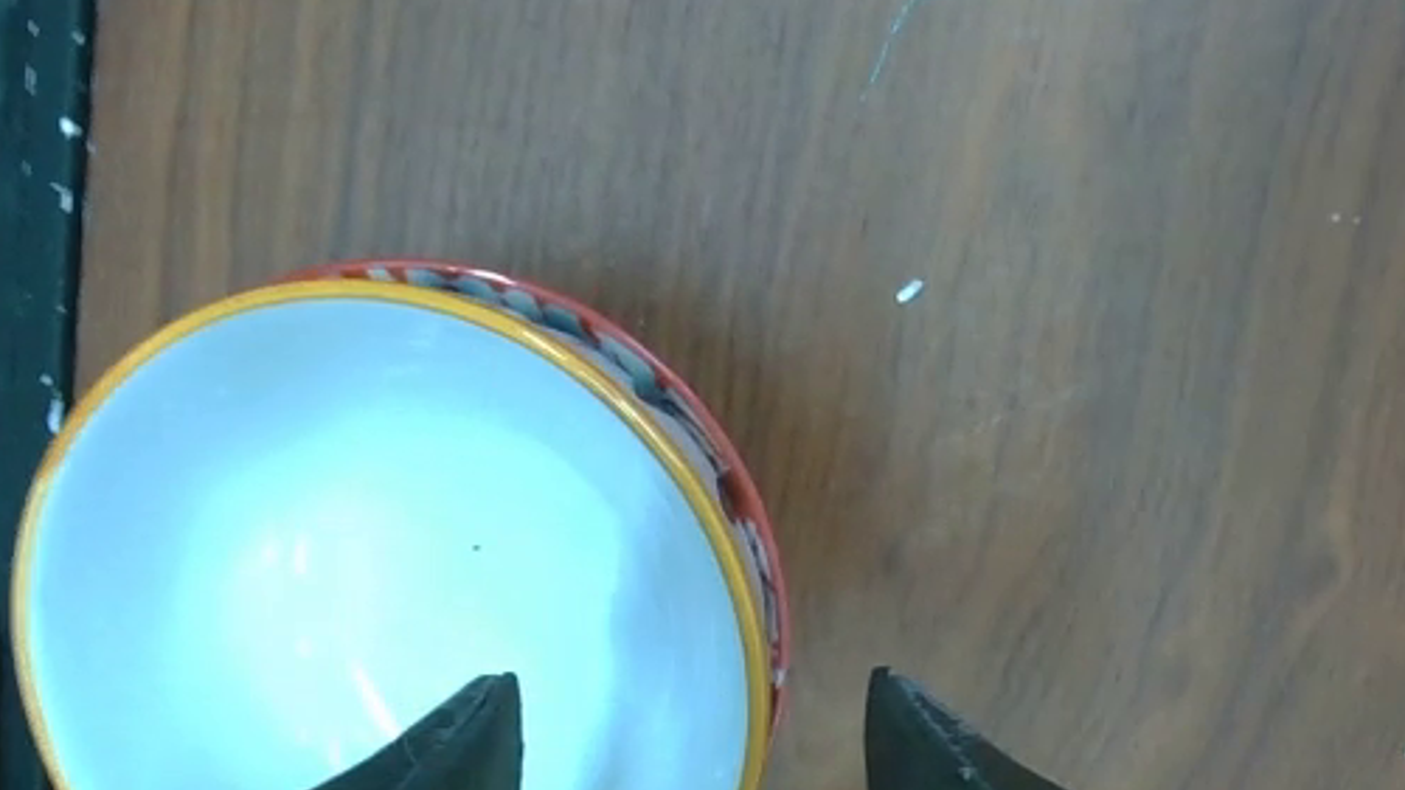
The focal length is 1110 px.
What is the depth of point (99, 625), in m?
0.166
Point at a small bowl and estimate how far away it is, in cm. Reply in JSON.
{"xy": [369, 487], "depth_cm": 17.4}
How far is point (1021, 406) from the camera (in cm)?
21.2
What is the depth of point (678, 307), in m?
0.212
